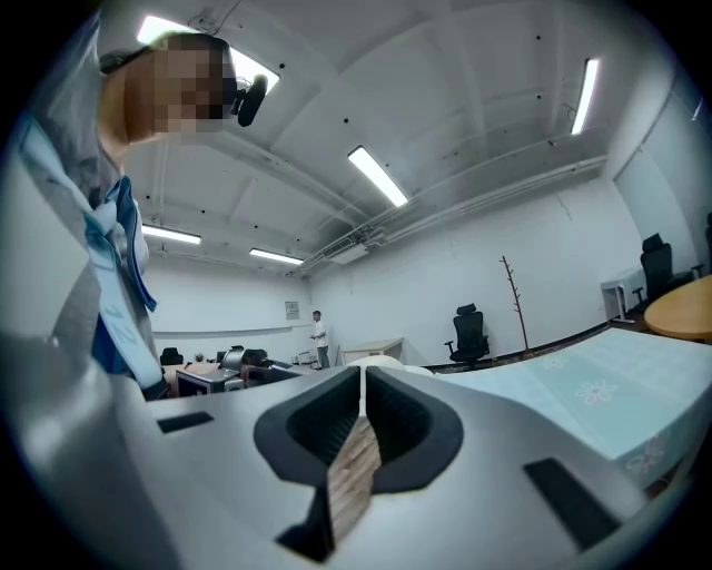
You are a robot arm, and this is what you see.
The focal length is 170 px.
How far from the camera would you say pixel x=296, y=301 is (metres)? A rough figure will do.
4.59 metres
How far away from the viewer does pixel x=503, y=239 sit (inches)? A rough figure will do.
90 inches
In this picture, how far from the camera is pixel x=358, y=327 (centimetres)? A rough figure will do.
385 centimetres
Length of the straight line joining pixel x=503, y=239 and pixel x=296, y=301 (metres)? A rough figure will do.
4.96 metres
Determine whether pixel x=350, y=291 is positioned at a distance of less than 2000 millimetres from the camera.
no
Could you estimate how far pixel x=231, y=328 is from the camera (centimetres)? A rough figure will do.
310 centimetres
